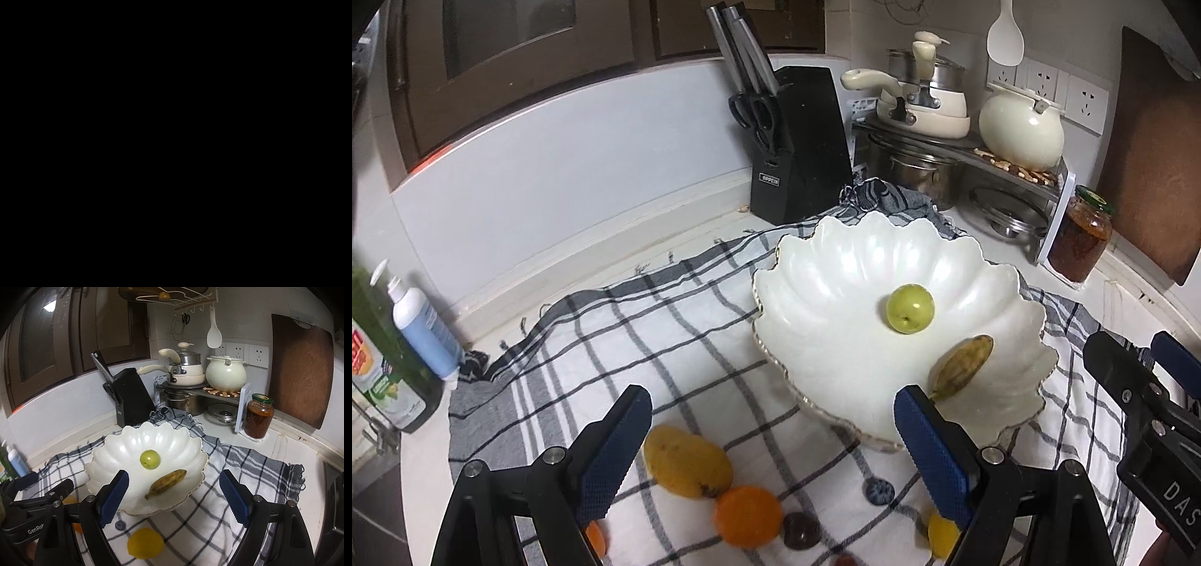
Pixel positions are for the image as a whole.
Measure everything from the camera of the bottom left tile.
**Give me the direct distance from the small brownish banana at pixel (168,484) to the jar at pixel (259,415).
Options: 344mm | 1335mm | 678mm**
344mm

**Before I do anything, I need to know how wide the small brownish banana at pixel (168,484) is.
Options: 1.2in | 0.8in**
1.2in

